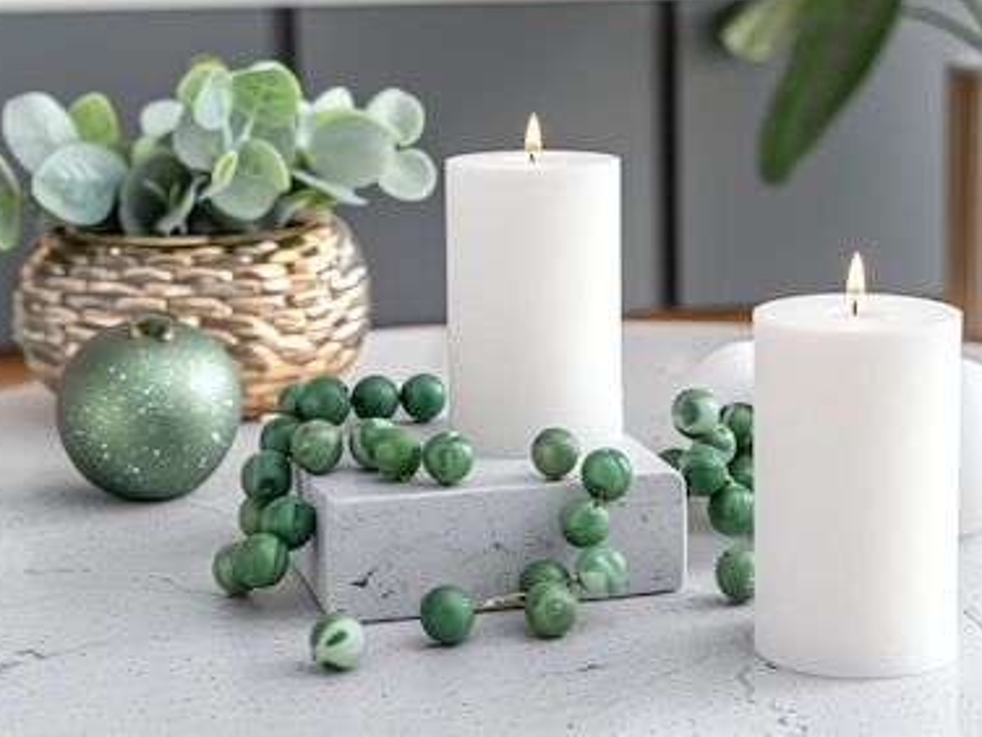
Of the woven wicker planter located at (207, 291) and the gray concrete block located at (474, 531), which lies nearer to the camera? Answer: the gray concrete block
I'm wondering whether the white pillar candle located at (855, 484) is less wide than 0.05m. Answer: no
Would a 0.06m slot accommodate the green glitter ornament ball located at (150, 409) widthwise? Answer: no
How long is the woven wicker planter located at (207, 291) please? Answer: about 0.16m
